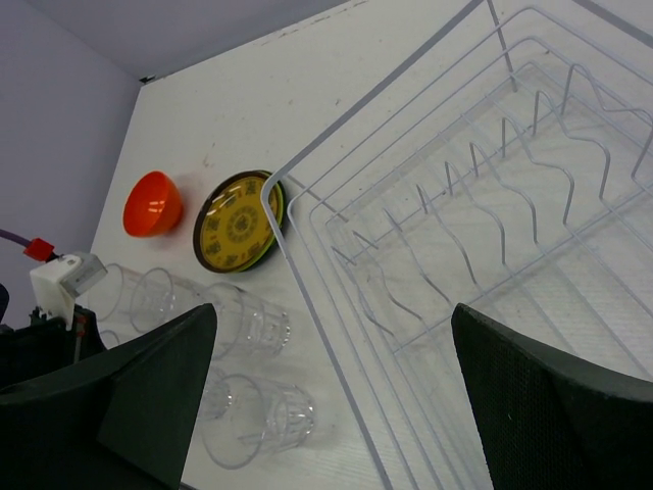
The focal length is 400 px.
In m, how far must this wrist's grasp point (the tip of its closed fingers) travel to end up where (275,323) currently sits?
0.34

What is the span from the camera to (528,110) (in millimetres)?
402

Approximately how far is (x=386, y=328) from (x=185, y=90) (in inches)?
25.36

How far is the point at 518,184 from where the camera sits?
1.264 ft

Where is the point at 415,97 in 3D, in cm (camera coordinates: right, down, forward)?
(9.3, -17.6, 45.7)

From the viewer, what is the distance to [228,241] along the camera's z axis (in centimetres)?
55.7

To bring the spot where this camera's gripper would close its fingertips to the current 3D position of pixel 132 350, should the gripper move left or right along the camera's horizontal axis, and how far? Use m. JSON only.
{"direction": "left", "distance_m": 0.048}

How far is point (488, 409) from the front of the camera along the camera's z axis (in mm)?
115

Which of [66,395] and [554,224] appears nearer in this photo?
[66,395]

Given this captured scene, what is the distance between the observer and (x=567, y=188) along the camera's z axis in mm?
361

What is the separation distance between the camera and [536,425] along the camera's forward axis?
88 mm

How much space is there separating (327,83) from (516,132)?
288mm

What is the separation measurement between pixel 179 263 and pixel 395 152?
379 millimetres

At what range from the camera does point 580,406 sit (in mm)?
72

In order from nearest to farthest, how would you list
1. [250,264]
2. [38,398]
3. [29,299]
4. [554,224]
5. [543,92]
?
1. [38,398]
2. [554,224]
3. [543,92]
4. [250,264]
5. [29,299]

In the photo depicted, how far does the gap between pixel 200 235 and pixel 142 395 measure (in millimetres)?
512

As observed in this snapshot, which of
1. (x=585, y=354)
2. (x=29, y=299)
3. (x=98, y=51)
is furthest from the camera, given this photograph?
(x=98, y=51)

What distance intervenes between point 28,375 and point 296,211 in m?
0.33

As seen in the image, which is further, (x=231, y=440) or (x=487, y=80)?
(x=487, y=80)

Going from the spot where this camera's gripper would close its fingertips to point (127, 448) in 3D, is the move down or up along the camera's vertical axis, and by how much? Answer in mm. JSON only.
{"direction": "down", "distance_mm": 24}

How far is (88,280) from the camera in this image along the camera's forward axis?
0.40 metres

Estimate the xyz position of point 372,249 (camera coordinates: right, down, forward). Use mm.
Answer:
(43, -2, 451)

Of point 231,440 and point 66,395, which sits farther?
point 231,440

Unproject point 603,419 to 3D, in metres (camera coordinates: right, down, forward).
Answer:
(0.045, 0.028, 0.066)

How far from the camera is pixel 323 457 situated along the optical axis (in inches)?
16.05

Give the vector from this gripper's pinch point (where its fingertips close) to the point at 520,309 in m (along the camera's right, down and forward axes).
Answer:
(0.166, 0.034, 0.203)

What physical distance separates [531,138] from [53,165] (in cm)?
84.1
